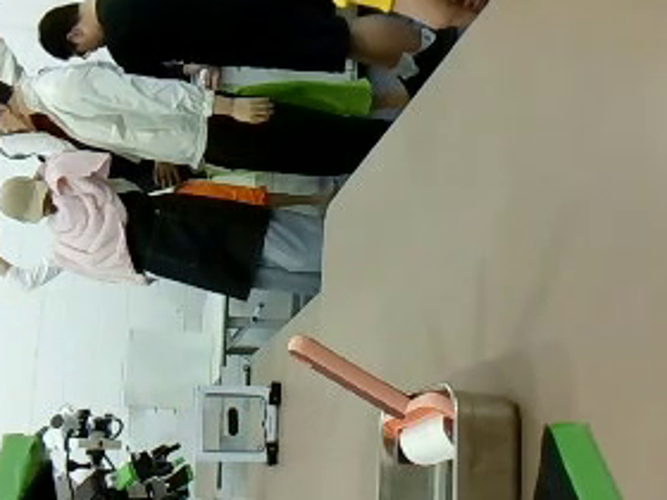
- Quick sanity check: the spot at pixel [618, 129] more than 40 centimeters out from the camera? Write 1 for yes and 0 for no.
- 1
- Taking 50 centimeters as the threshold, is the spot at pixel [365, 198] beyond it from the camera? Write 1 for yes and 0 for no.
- 1
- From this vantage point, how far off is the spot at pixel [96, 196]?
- Estimated at 309.1 centimeters.
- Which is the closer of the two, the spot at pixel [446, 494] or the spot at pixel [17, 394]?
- The nearer one is the spot at pixel [446, 494].
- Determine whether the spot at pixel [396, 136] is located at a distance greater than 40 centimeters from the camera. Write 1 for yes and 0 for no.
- 1
